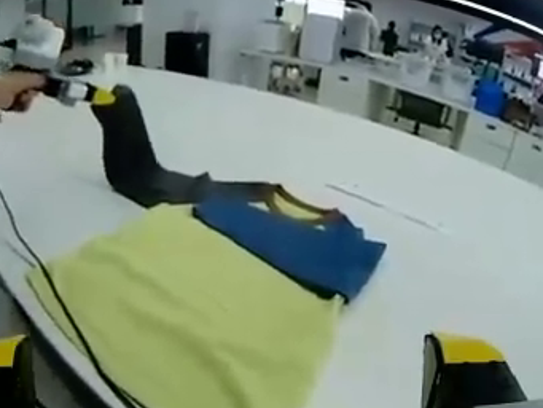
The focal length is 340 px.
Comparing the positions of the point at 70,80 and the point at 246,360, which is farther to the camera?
the point at 70,80

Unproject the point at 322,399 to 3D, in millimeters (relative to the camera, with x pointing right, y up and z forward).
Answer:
(56, -195, 296)

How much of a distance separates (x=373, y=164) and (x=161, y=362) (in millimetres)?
694

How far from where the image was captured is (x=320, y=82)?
2483 mm

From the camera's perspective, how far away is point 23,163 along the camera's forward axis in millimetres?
605

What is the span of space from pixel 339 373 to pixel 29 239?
465mm

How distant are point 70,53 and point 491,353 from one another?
20.244ft

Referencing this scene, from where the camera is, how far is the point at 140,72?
59.23 inches

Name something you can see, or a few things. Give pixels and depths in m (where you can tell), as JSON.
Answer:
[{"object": "white table", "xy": [472, 273], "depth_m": 0.498}, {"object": "garment", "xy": [203, 305], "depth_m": 0.379}, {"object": "black cable", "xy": [96, 367]}]

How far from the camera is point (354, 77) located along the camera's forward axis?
7.756 ft

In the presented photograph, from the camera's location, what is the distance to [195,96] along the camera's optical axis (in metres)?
1.17

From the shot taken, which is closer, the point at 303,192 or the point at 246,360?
the point at 246,360

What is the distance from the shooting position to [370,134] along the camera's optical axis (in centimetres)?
104.4

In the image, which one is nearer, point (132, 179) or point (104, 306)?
point (104, 306)

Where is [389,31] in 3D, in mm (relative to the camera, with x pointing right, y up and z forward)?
(2363, 3261, 5606)

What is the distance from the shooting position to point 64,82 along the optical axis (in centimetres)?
38.1

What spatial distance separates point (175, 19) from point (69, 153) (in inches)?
107.28

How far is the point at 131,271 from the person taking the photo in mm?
403
